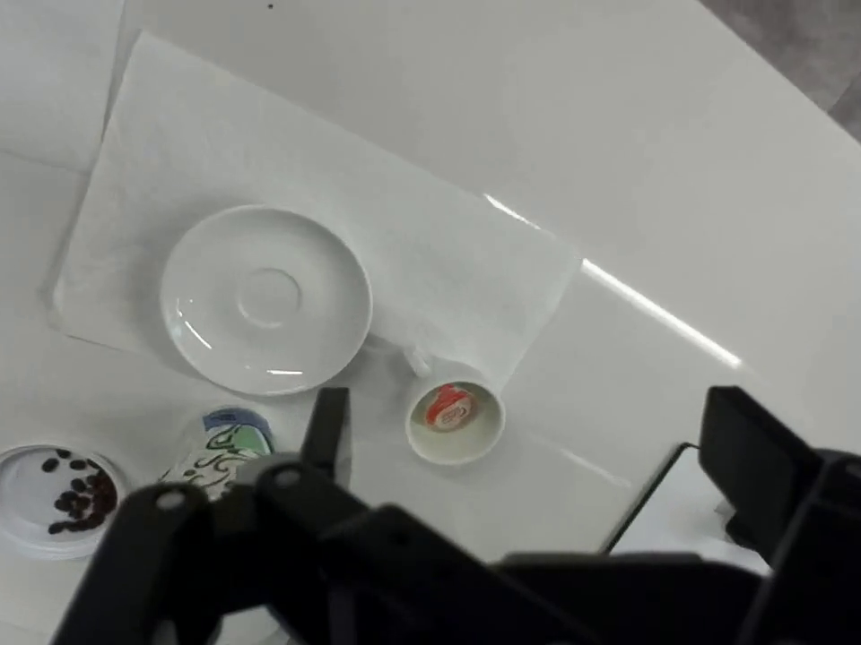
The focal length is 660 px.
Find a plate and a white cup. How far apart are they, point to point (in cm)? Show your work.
Plate: at (264, 296), depth ≈ 39.5 cm
White cup: at (456, 408), depth ≈ 41.4 cm
Difference across the image ≈ 13.6 cm
Depth difference = 41.4 − 39.5 = 1.9 cm
Straight-line distance = √(difference across the image² + depth difference²) = √(13.6² + 1.9²) = 13.7 cm
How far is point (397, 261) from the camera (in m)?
0.398
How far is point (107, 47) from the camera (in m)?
0.334
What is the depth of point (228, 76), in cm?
34.6
